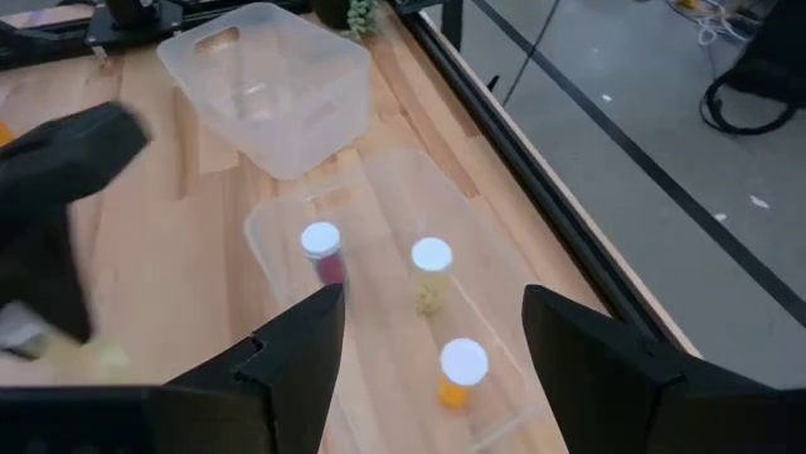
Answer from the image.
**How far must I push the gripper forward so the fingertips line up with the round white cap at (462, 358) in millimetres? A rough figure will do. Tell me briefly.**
91 mm from the fingertips.

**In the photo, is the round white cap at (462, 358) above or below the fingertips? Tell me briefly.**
The round white cap at (462, 358) appears below the fingertips in the photo.

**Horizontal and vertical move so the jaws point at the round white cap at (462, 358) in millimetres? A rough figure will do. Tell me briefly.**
24 mm right and 91 mm down, then it's aligned.

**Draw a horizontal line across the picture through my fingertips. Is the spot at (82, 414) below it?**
Yes.

